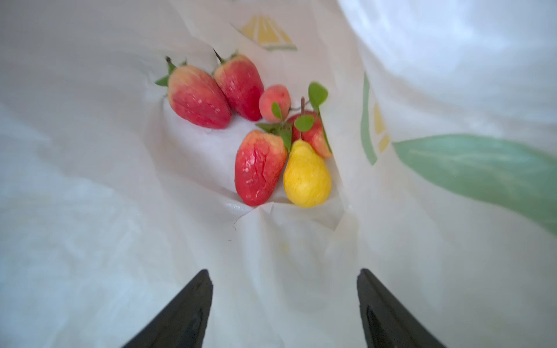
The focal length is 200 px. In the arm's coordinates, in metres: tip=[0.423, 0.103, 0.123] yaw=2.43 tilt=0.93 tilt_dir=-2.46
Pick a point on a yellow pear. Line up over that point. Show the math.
Yellow pear: pixel (307, 177)
Where the gripper would land: (256, 273)
Error right in the picture ≈ 0.041 m
Error up in the picture ≈ 0.080 m
Picture right, in the arm's axes = (cos(yaw), sin(yaw)) = (cos(2.43), sin(2.43)) = (-0.757, 0.653)
Picture up, in the arm's axes = (-sin(yaw), cos(yaw)) = (-0.653, -0.757)
Move = error right × picture right + error up × picture up = 0.041 × (-0.757, 0.653) + 0.080 × (-0.653, -0.757) = (-0.083, -0.034) m
Target = tip + move = (0.423, 0.103) + (-0.083, -0.034) = (0.340, 0.069) m
Distance to move = √((-0.083)² + (-0.034)²) = 0.090 m
Lined up already (within 0.02 m)? 0.090 ≥ 0.02, so no
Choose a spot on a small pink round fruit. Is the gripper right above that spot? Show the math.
Small pink round fruit: pixel (275, 102)
Where the gripper would land: (256, 273)
Error right in the picture ≈ 0.006 m
Error up in the picture ≈ 0.163 m
Picture right, in the arm's axes = (cos(yaw), sin(yaw)) = (cos(2.43), sin(2.43)) = (-0.757, 0.653)
Picture up, in the arm's axes = (-sin(yaw), cos(yaw)) = (-0.653, -0.757)
Move = error right × picture right + error up × picture up = 0.006 × (-0.757, 0.653) + 0.163 × (-0.653, -0.757) = (-0.111, -0.119) m
Target = tip + move = (0.423, 0.103) + (-0.111, -0.119) = (0.312, -0.016) m
Distance to move = √((-0.111)² + (-0.119)²) = 0.163 m
Lined up (within 0.02 m)? 0.163 ≥ 0.02, so no
